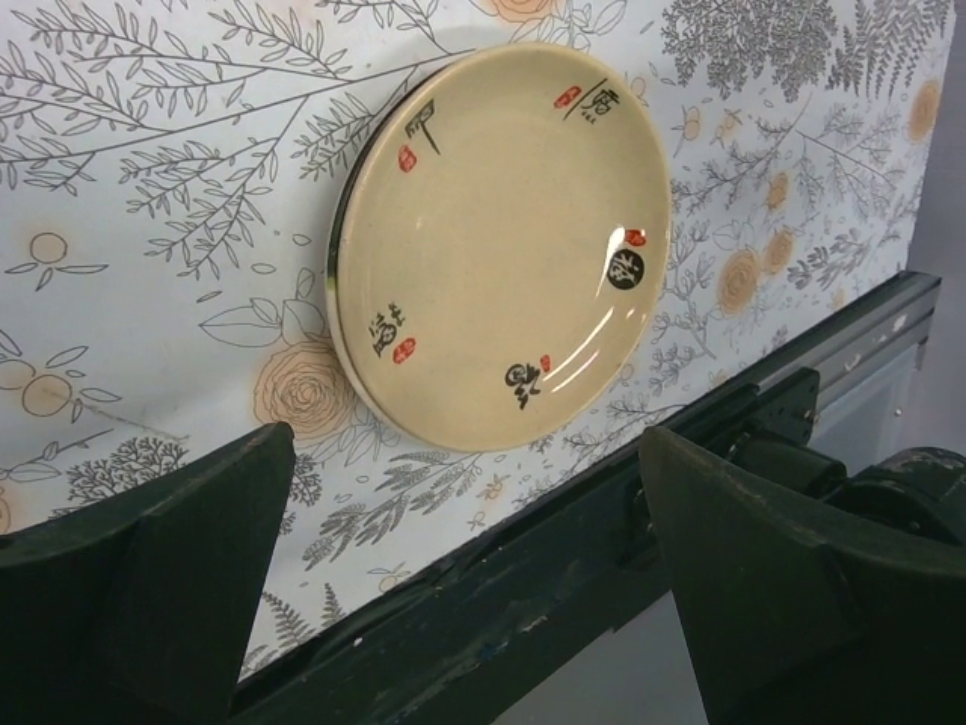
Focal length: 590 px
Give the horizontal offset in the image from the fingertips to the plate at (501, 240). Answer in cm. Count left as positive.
-1.3

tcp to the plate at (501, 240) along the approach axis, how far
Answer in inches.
4.2

